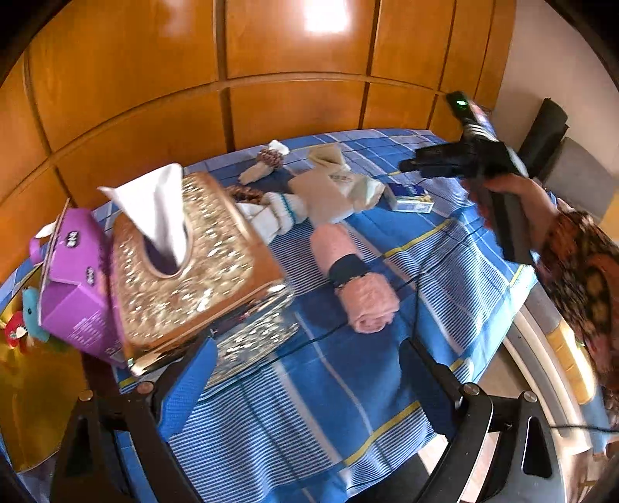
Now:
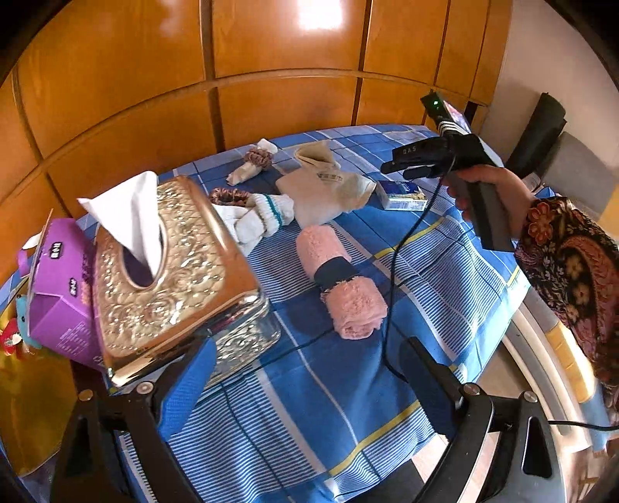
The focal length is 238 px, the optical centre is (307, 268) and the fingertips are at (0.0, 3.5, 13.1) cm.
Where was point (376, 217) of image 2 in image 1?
[385, 218]
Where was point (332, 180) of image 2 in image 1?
[343, 181]
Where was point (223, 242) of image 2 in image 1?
[249, 234]
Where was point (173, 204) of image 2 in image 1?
[196, 197]
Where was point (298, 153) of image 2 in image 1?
[311, 154]
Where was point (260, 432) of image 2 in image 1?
[276, 423]
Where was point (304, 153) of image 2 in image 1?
[317, 154]
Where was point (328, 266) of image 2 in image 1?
[341, 263]
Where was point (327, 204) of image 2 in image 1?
[338, 204]
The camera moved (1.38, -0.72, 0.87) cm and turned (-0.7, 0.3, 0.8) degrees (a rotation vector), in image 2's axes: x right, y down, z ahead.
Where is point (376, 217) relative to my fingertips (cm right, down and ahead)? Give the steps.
In image 1: (385, 218)
Lens distortion: small
With the camera's turn undone = (385, 218) rotated by (0.7, -0.3, -0.8) degrees = (383, 214)
Disparity in x = 383 - 376 = 7 px, too small to triangulate
Depth by eye ~ 33.4 cm
Right of the camera ~ 10.1 cm
Down from the camera ~ -7.5 cm
Offset = (right, down, depth) - fingertips = (10.1, -7.5, 33.4) - (0.0, 3.5, 13.1) = (10.1, -11.0, 20.3) cm
Between the fingers? no
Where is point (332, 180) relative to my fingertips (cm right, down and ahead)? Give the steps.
In image 1: (343, 181)
Lens distortion: small
With the camera's turn undone = (343, 181) rotated by (0.7, -0.3, -0.8) degrees = (341, 177)
Disparity in x = 341 - 332 = 9 px, too small to triangulate
Depth by eye ~ 32.0 cm
Right of the camera ~ 3.6 cm
Down from the camera ~ -12.6 cm
Offset = (right, down, depth) - fingertips = (3.6, -12.6, 32.0) - (0.0, 3.5, 13.1) = (3.6, -16.1, 18.9) cm
Between the fingers? no
